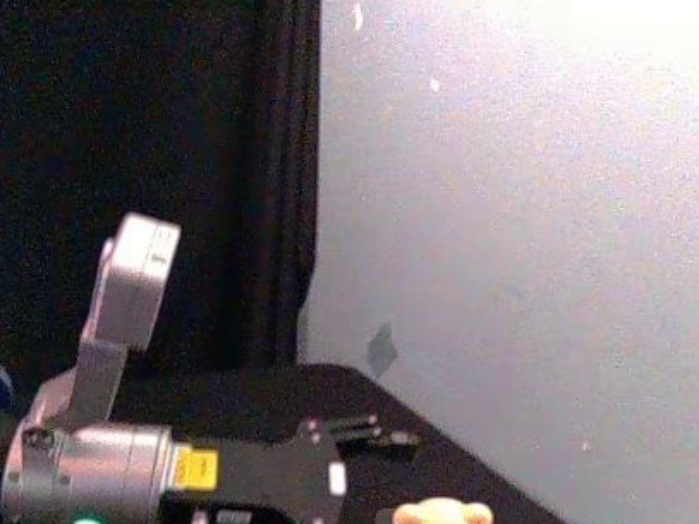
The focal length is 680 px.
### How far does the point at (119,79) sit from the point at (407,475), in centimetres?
roughly 63.4cm

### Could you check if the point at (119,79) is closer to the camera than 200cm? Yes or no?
yes

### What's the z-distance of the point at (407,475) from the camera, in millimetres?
About 652mm from the camera.

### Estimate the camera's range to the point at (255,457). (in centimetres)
It's roughly 38.1cm from the lens.

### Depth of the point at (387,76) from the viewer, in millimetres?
I'd say 835mm.

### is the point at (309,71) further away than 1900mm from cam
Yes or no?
no

